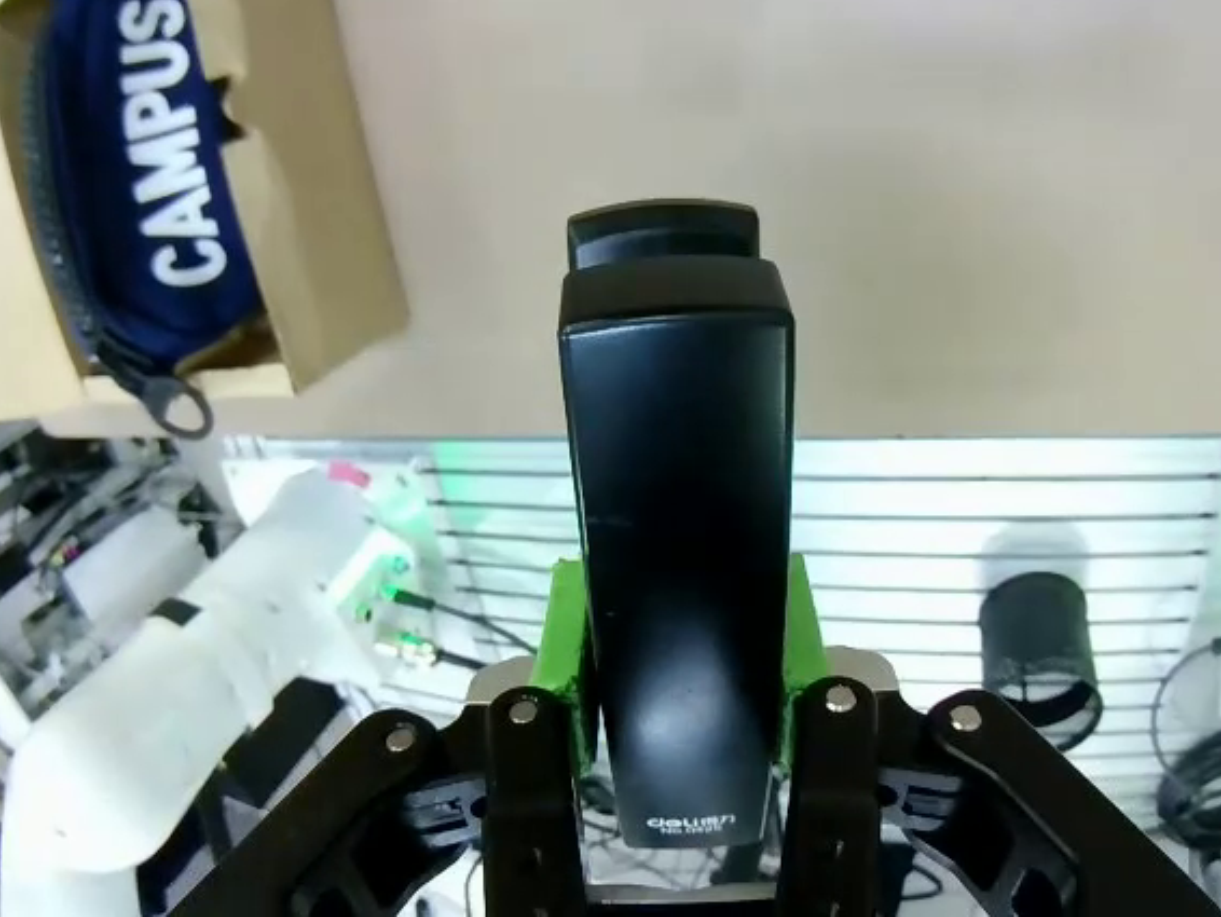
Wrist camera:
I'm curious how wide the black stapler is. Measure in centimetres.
The black stapler is roughly 2.7 cm across.
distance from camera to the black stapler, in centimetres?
The black stapler sits 9.7 cm from the camera.
